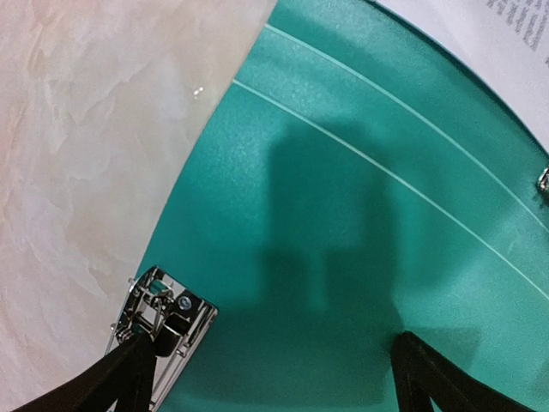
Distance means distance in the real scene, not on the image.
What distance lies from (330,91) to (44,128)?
0.115m

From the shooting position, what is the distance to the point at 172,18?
0.278 feet

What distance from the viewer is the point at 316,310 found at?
3.60 inches

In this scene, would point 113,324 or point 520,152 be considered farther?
point 113,324

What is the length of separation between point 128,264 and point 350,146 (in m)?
0.087

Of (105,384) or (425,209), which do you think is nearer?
(105,384)

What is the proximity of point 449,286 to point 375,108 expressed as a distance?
0.211 feet

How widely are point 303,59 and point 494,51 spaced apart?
6.8cm

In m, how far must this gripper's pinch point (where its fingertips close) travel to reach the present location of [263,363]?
0.009

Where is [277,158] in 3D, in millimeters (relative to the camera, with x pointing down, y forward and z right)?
(-13, 86, 1)

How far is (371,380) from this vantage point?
0.093m

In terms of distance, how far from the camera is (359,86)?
0.265 ft

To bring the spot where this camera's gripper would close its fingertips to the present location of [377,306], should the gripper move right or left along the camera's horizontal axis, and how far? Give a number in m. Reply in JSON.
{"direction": "right", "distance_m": 0.034}

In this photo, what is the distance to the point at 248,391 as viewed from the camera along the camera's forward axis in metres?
0.099

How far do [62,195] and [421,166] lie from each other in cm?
13.2

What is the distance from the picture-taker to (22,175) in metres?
0.099

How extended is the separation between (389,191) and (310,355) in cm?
6.3

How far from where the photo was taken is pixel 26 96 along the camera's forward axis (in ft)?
0.312

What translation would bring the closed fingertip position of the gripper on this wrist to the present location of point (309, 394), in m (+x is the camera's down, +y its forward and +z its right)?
(0.022, 0.004, 0.014)

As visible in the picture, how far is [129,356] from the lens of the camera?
75mm

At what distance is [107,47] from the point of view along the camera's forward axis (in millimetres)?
89

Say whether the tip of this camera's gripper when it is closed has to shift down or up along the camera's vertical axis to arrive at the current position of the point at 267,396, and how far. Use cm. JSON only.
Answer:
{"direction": "down", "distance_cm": 2.5}

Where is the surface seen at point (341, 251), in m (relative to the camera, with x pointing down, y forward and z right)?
(0.016, 0.088, 0.021)

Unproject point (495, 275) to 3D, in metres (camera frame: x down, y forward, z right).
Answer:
(0.027, 0.083, 0.081)

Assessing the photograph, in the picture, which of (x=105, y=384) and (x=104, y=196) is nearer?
(x=105, y=384)
